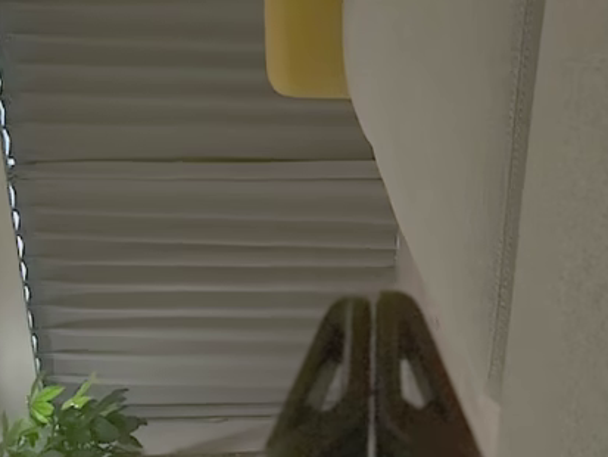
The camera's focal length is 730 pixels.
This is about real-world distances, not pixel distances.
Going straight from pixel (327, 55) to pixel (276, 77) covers 0.225 meters.
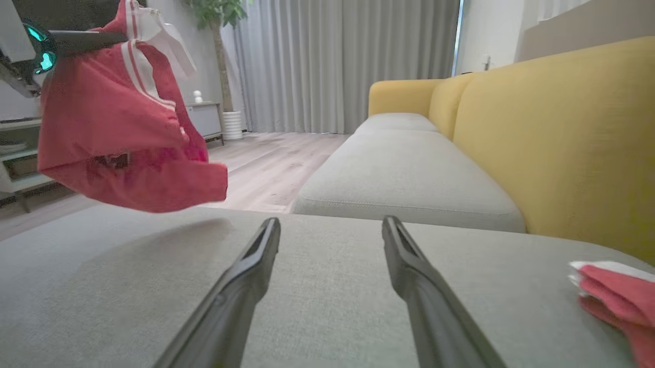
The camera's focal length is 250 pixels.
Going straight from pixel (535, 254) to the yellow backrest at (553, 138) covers 0.329 meters.
